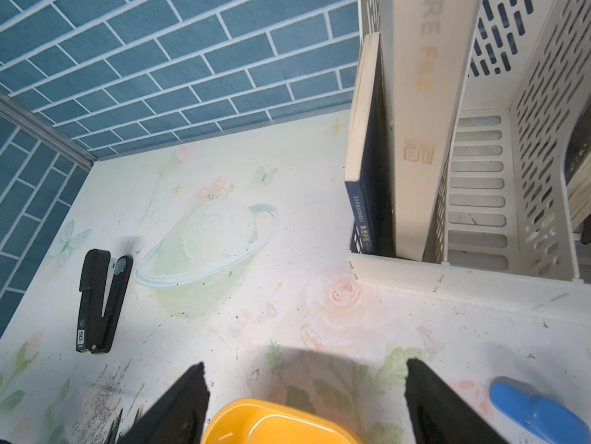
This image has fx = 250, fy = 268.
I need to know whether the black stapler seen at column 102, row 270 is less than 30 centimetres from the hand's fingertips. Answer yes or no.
No
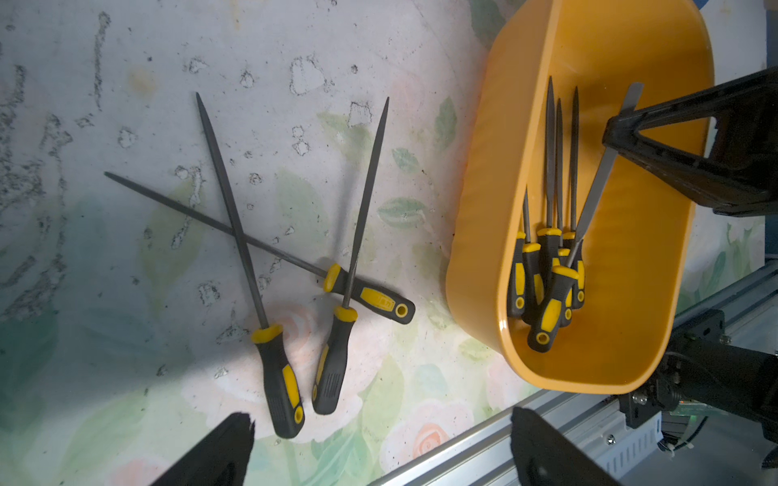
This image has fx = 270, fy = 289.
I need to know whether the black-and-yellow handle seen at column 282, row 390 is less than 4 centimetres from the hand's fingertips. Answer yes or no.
No
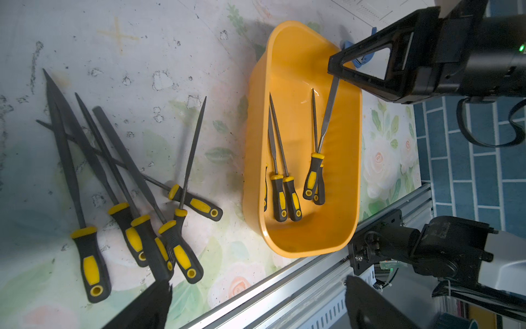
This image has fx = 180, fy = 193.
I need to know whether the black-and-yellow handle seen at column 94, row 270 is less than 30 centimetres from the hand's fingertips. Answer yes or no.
Yes
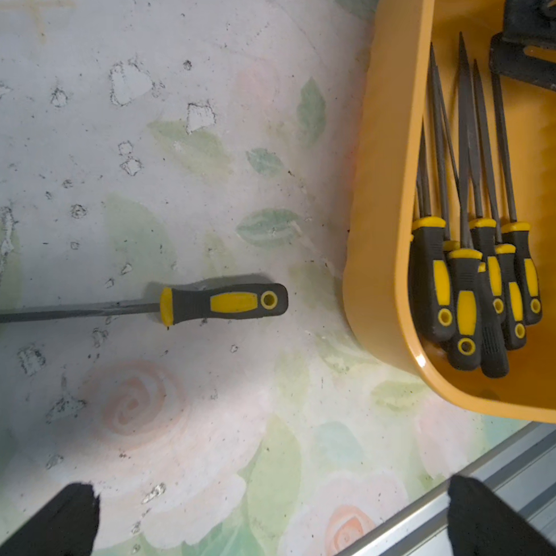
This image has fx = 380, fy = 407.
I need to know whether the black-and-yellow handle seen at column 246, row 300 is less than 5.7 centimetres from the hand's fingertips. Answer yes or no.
No
